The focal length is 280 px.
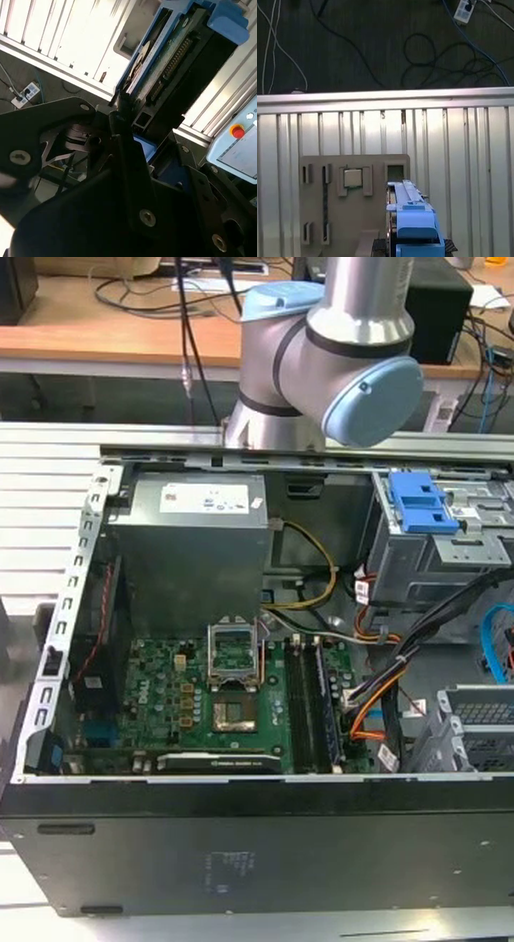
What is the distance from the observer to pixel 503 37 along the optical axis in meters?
1.402

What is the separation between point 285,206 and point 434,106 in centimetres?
34.3

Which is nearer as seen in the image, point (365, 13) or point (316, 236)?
point (316, 236)

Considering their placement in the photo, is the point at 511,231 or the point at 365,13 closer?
the point at 511,231

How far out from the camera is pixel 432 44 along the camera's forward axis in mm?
1403

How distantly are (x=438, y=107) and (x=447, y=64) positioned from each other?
92.0 centimetres

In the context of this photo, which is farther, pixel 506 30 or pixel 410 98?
pixel 506 30

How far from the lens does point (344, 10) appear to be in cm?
142.2

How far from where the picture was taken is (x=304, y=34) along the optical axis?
1.422 metres

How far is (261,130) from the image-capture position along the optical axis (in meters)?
0.542

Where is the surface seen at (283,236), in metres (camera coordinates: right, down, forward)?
(-0.195, 0.208, 0.528)

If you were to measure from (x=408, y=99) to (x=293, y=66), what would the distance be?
103.5 centimetres

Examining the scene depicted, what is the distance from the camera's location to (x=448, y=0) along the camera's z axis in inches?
55.35

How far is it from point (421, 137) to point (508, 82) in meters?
1.029

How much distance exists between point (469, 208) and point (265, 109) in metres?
0.434

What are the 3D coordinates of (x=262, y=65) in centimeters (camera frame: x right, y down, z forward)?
(-60.8, -31.2, 142.0)

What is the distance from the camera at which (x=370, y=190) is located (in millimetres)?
513

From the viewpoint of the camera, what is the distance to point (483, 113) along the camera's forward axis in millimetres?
539

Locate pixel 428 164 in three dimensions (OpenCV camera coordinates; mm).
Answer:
(83, 70, 533)

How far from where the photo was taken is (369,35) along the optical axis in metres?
1.412

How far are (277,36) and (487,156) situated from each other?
1.262 meters
